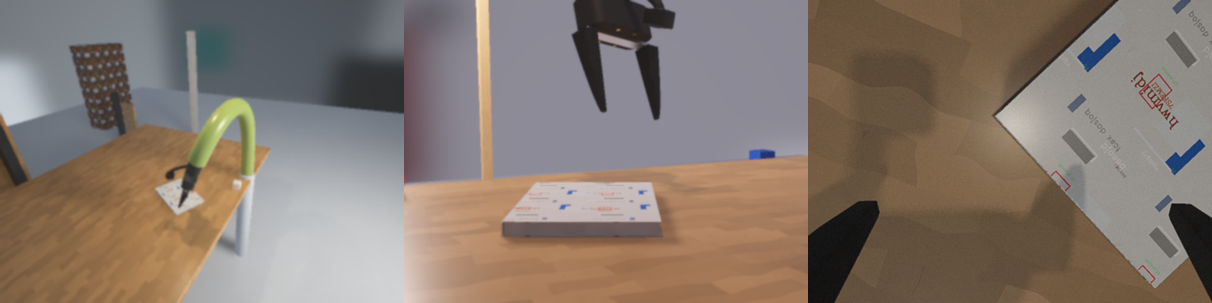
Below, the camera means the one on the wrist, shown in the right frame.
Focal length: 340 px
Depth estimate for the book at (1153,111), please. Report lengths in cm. 21.8
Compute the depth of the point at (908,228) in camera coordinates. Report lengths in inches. 8.8
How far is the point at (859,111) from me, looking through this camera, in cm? 21.3
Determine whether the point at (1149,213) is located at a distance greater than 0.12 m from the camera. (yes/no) Yes
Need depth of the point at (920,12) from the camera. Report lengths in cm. 21.2
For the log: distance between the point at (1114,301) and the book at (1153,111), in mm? 138
